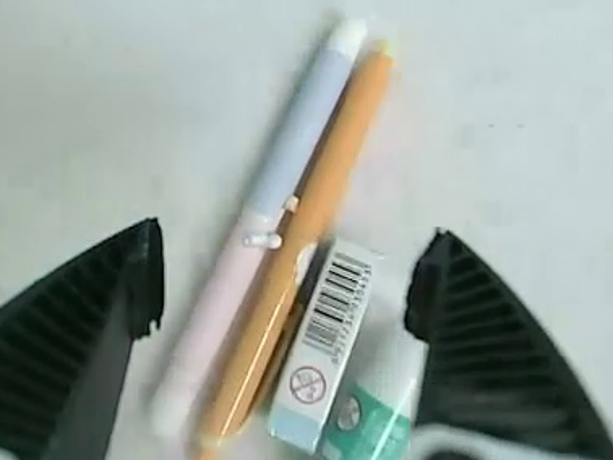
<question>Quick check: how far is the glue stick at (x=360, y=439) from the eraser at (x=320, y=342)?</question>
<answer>roughly 28 millimeters</answer>
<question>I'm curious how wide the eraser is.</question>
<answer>roughly 16 millimeters</answer>
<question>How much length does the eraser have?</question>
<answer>roughly 60 millimeters</answer>
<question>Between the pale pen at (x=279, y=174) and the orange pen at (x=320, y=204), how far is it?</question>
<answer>roughly 17 millimeters</answer>
